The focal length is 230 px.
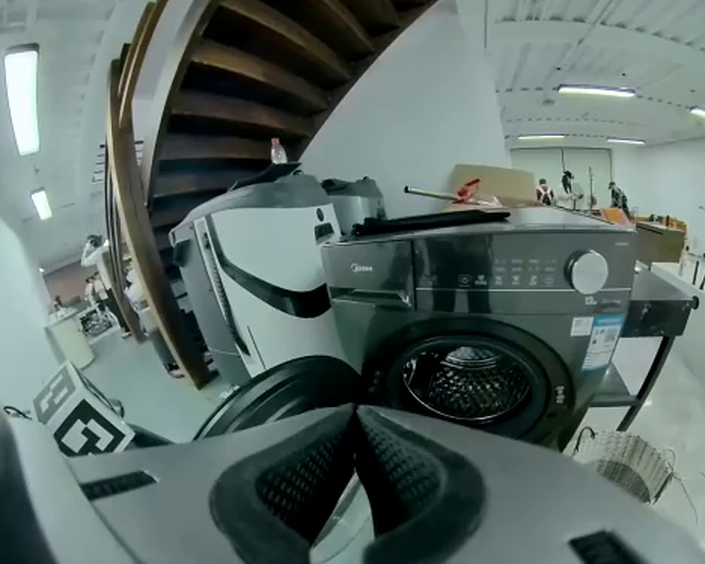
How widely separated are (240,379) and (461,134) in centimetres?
226.2

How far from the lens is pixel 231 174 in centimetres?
168.7

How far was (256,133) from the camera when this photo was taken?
60.44 inches

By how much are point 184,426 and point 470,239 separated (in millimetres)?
1820

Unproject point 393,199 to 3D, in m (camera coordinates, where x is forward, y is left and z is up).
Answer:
(1.871, -0.351, 0.701)

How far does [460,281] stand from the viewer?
1.237 feet

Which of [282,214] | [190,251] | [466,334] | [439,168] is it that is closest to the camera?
[466,334]

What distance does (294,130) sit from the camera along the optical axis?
1719 millimetres

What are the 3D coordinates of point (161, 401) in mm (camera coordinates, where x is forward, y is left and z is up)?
(1348, 1505, -929)

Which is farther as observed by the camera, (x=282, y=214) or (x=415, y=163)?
(x=415, y=163)

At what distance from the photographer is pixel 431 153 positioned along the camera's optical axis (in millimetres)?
1665

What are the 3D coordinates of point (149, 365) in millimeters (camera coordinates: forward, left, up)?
(1847, 2145, -864)

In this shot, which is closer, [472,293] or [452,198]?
[472,293]

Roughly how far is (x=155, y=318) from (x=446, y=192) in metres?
2.43

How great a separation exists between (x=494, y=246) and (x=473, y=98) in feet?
6.46

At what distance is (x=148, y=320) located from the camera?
1.44 m

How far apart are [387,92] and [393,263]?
6.380 ft

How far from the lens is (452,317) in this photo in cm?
40.6

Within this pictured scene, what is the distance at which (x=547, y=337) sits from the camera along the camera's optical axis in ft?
1.08

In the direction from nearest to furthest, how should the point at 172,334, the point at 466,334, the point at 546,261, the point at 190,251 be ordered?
the point at 546,261 → the point at 466,334 → the point at 190,251 → the point at 172,334

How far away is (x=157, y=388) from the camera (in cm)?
150.2

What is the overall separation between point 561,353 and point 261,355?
3.122 ft

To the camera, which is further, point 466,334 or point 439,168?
point 439,168
